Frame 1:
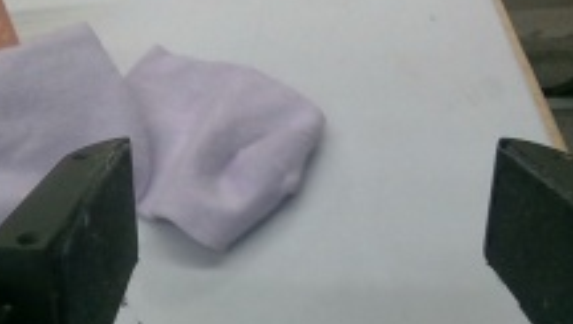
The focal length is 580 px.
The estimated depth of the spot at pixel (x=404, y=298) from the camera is 0.174m.
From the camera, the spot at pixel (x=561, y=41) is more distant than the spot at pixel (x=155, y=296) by 1.335m.
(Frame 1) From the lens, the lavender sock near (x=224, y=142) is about 0.216m away.
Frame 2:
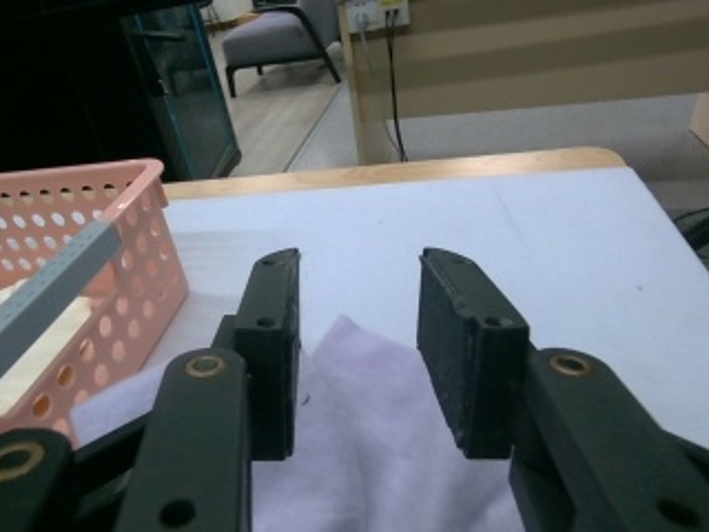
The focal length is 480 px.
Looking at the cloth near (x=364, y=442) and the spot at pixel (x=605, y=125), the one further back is the spot at pixel (x=605, y=125).
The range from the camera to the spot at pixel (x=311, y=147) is 2.223m.
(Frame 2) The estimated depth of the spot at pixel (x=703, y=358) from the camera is 0.204m.
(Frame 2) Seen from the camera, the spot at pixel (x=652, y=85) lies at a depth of 1.317m.
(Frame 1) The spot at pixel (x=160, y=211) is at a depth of 0.197m.
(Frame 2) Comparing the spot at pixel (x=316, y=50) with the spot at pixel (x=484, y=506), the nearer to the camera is the spot at pixel (x=484, y=506).
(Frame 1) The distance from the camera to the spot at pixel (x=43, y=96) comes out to 0.228m.
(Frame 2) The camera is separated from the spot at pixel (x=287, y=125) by 2.564m.
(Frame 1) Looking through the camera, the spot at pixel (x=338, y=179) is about 0.218m away.
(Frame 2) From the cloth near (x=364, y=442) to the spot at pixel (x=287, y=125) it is 2.549m.
